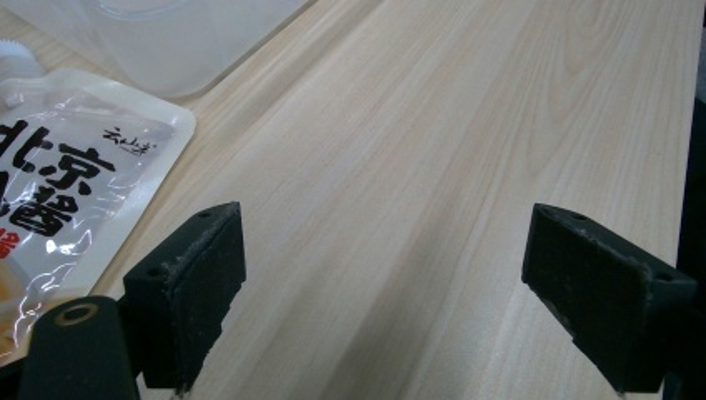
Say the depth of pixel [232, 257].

8.7 centimeters

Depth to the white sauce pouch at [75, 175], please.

13.5 centimeters

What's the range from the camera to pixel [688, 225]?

20.6 centimeters

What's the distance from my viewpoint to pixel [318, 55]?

19.4 centimeters

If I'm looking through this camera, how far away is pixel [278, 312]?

13.1 centimeters

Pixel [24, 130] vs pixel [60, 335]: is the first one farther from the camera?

yes

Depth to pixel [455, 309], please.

13.8 centimeters

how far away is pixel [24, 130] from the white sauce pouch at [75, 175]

2.7 centimeters

